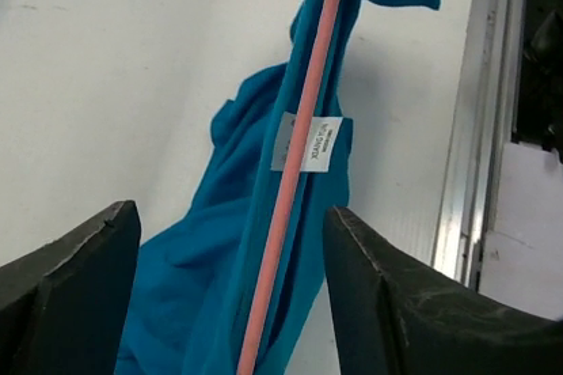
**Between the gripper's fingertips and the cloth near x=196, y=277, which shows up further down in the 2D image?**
The cloth near x=196, y=277 is further down in the 2D image.

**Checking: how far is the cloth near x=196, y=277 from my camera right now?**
I'd estimate 436 millimetres.

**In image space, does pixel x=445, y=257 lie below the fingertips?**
Yes.

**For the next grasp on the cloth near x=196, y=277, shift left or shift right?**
Left, I think.

